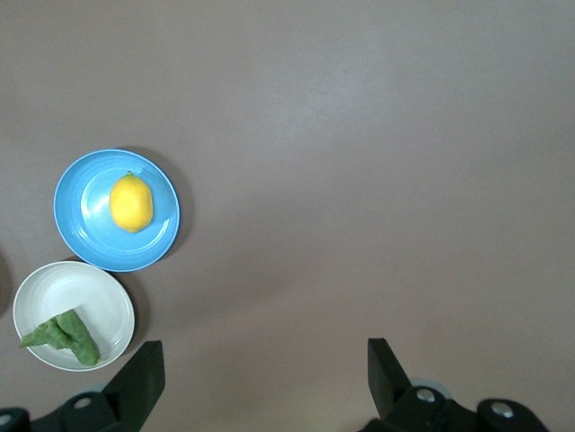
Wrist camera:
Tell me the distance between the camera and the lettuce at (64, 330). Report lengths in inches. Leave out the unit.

22.8

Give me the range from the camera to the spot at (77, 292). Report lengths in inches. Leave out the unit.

23.3

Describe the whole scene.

Two plates sit on the left side of a smooth grey-brown surface, a blue one holding a yellow lemon and a white one holding a green leafy item. The black fingers of a gripper reach in from the bottom edge, and the rest of the surface is empty.

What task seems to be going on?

Sorting food onto plates

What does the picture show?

A robot gripper is over a plain surface with a lemon on a blue plate and a green leafy item on a white plate.

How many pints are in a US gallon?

Eight pints

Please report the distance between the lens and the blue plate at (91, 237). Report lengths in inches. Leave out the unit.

22.5

